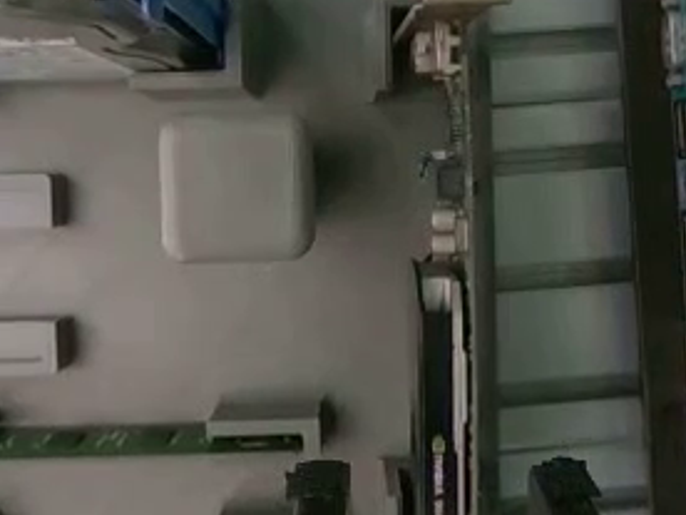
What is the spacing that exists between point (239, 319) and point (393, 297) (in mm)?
52

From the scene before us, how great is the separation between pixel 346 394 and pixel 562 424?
7.5cm

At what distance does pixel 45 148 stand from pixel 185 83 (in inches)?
2.55

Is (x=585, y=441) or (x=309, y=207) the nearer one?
(x=309, y=207)

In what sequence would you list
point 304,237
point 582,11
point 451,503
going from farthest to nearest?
point 582,11 → point 451,503 → point 304,237

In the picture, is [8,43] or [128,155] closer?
[8,43]

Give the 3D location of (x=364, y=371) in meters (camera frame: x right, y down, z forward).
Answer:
(0.007, 0.038, 0.334)

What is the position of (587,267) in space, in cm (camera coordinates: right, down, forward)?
(8.4, 0.3, 33.2)

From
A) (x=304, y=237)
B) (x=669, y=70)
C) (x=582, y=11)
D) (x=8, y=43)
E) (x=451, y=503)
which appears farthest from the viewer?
(x=582, y=11)

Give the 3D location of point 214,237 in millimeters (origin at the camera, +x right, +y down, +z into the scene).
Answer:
(-24, -4, 189)

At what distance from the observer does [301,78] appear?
0.325 m

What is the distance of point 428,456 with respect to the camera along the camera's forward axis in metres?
0.258

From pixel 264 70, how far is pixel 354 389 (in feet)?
0.364

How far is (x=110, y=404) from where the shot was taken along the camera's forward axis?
33.6cm

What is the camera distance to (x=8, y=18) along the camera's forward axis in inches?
7.49

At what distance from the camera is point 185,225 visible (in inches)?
7.46

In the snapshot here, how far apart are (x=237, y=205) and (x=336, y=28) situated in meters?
0.152

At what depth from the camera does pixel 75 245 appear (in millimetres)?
330

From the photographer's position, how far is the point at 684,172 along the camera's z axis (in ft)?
0.996

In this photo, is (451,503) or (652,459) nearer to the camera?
(451,503)

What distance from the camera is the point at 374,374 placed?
1.096 feet

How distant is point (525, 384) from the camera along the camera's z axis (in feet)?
1.106

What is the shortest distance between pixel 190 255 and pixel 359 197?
0.143 m
